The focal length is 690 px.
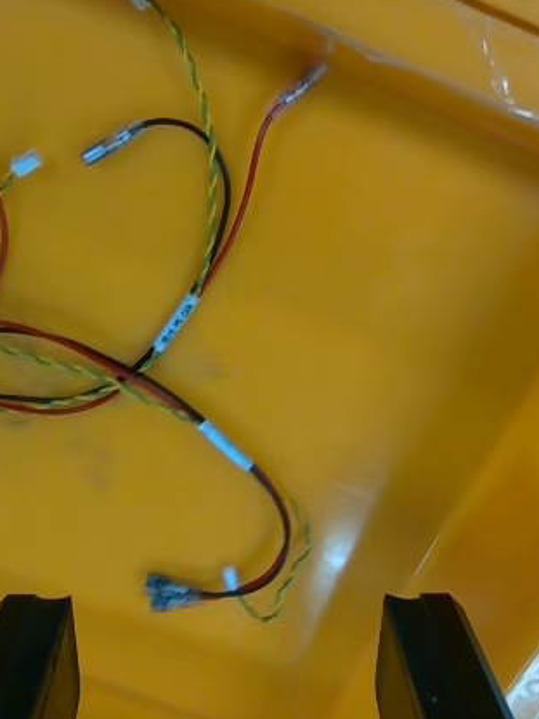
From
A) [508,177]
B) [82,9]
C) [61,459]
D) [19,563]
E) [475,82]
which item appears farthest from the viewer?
[19,563]

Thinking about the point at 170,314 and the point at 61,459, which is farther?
the point at 61,459

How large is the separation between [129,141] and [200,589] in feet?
0.583

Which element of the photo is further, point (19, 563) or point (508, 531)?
point (19, 563)

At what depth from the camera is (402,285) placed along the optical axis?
22.7cm

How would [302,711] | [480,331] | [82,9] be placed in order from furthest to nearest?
[302,711] → [480,331] → [82,9]

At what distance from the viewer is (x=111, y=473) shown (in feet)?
0.847

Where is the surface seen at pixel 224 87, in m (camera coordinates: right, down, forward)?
(-0.013, -0.082, 0.198)

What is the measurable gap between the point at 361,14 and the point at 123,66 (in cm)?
8.9

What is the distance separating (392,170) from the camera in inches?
8.28

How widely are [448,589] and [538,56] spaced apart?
0.614ft

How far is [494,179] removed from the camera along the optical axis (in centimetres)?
21.2

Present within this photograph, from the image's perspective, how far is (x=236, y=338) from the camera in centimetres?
23.5

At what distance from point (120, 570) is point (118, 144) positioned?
0.551 ft

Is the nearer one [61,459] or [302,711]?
[61,459]

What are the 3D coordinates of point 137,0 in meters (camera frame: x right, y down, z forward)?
(-0.038, -0.104, 0.186)

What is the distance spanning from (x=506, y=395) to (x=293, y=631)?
0.428ft

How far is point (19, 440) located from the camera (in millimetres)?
252

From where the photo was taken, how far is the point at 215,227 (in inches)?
8.56

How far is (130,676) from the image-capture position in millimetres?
303

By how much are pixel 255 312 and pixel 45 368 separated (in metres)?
0.077

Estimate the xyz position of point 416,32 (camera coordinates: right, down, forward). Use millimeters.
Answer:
(30, -67, 135)

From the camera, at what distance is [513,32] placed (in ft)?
0.446
